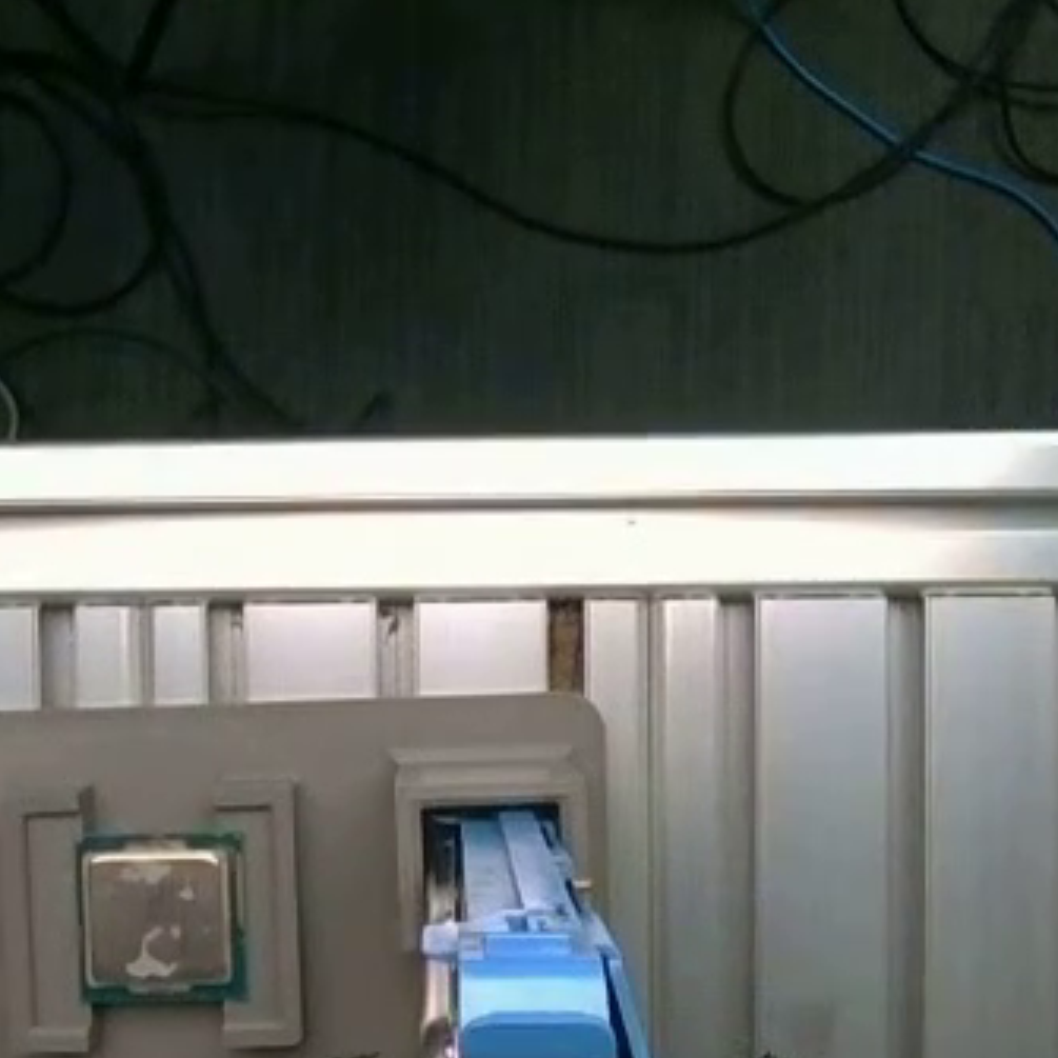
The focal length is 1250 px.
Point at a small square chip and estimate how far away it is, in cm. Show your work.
Position in the image: (153, 892)
Edge pixels: (159, 838), (159, 999)
Apparent size = 999 - 838 = 161 px
True size ≈ 3.6 cm
Depth = focal length · true size / apparent size = 1250 · 3.6 / 161 = 28.0 cm
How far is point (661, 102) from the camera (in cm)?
111.8
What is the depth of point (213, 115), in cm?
111.8
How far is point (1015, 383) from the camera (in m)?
1.13
